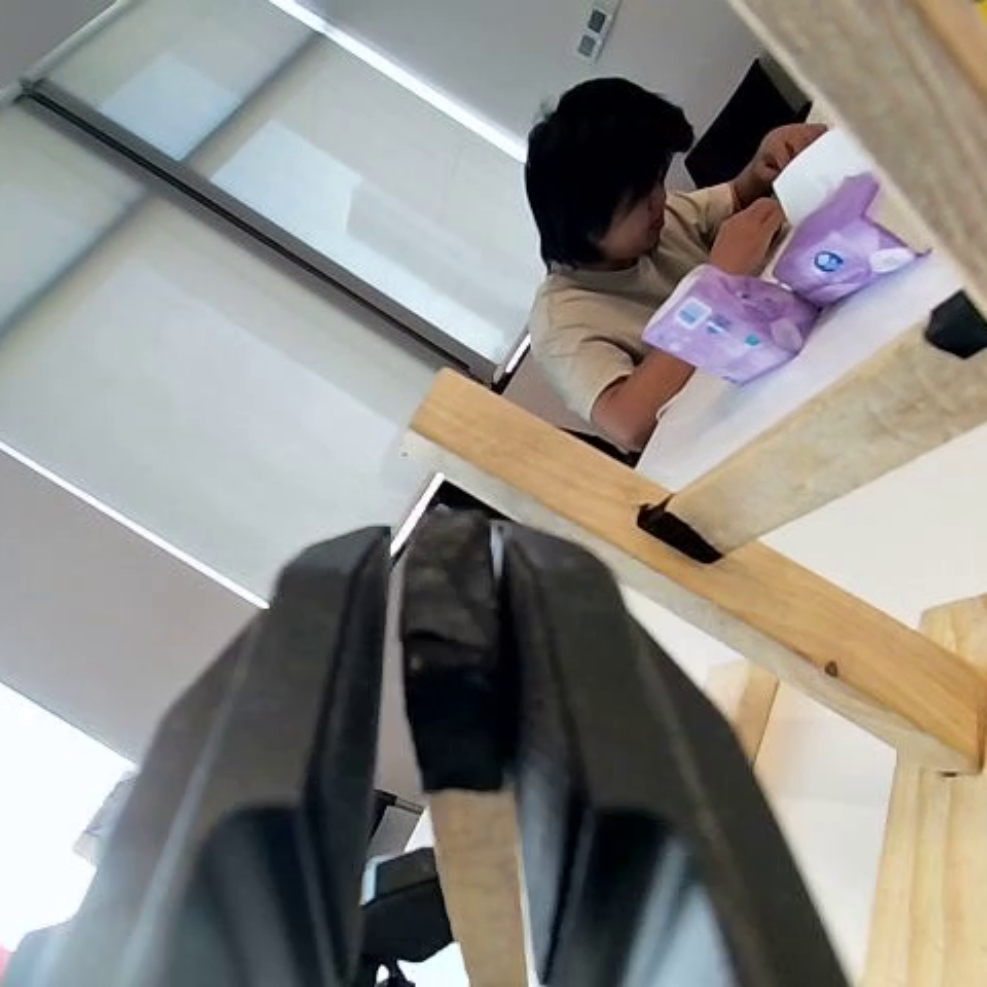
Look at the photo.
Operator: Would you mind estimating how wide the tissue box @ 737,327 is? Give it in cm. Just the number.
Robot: 12.4
